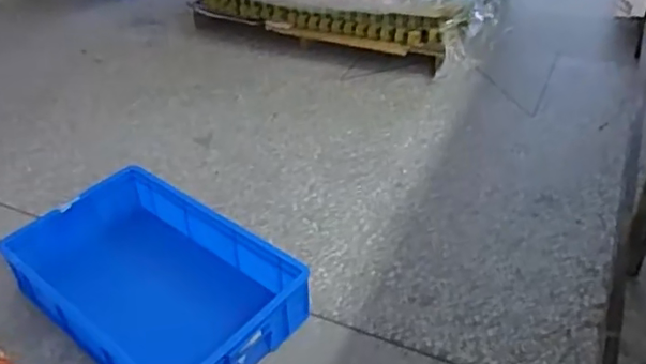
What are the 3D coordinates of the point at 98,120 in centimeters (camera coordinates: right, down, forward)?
(-78.2, -21.8, 211.8)

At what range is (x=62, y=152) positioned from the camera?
194.6 cm

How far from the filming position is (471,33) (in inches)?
91.76

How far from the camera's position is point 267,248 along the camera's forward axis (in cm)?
138.1

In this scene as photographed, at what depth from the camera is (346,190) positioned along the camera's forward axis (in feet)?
5.794

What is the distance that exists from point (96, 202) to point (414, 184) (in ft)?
2.807

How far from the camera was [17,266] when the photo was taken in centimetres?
138.6

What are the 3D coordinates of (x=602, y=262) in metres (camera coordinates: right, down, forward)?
(0.657, 0.185, 1.494)

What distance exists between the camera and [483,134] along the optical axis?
1.954 metres

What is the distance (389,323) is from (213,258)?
0.444 m

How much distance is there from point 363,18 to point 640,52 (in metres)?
1.025

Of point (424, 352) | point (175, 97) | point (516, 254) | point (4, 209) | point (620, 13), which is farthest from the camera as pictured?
point (620, 13)

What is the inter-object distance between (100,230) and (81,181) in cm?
35.6

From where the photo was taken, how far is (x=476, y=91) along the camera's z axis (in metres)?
2.184

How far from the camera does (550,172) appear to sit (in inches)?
70.09

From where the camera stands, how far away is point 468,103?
2.136 m

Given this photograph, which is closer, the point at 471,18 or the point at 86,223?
the point at 86,223

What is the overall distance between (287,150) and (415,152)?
397 mm

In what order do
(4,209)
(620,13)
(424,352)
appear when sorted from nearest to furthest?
1. (424,352)
2. (4,209)
3. (620,13)

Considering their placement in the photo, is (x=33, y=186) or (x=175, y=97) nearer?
(x=33, y=186)

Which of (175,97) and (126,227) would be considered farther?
(175,97)

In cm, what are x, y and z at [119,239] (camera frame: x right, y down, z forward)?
(-51.0, 13.9, 155.3)

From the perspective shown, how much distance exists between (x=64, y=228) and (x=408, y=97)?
1251 mm
